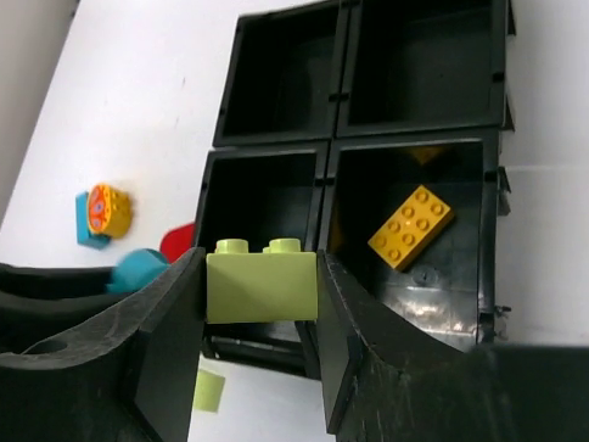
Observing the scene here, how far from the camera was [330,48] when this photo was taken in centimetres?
48.8

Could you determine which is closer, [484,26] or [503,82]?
[503,82]

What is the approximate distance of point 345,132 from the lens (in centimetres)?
36.2

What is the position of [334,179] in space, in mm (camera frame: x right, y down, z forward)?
(29, -31, 357)

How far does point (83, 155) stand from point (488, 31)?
0.521 metres

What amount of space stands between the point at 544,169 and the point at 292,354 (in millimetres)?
238

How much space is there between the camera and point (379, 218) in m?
0.408

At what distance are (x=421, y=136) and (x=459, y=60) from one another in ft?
0.432

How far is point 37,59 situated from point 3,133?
0.472 feet

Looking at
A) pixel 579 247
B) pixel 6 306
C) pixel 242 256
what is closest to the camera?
pixel 242 256

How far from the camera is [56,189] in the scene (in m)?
0.652

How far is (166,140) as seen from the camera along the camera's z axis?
572 mm

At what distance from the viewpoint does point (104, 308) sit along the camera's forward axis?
0.792 ft

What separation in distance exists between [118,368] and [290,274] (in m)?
0.072

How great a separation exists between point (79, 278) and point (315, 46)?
343 mm

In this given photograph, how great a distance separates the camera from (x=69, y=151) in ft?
2.171

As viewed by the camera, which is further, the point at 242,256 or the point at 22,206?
the point at 22,206

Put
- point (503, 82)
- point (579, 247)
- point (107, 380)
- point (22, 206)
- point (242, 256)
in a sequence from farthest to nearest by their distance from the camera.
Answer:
point (22, 206) > point (579, 247) > point (503, 82) > point (242, 256) > point (107, 380)

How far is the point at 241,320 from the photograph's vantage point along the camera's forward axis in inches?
5.34

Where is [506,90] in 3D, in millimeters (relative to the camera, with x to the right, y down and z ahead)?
(142, -87, 319)

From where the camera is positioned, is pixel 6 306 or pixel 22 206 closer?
pixel 6 306

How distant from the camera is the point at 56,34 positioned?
812 mm

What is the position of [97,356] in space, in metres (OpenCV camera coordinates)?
(-0.028, 0.020, 0.069)
